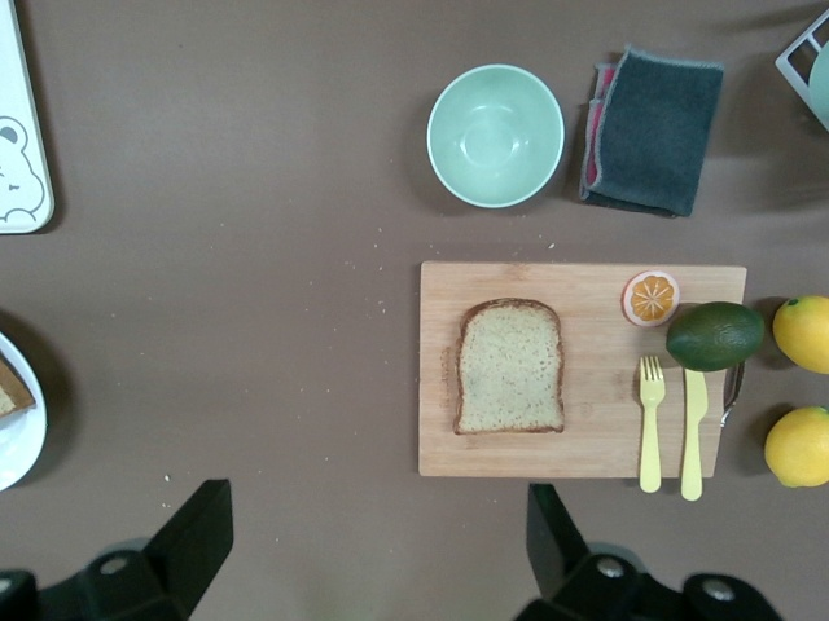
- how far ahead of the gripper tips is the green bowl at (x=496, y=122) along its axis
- 32.5 cm
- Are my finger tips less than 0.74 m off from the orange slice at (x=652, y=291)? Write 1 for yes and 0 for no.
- 1
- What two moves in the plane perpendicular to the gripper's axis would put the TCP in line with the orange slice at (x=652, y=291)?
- right: 24.9 cm and up: 4.1 cm
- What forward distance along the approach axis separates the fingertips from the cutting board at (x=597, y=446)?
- 36.8 cm
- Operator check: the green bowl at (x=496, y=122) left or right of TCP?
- right
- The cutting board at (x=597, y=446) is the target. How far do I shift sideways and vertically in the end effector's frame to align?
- right: 21.1 cm and down: 13.1 cm
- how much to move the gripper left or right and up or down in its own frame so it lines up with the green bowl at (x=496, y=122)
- right: 8.7 cm and up: 20.0 cm
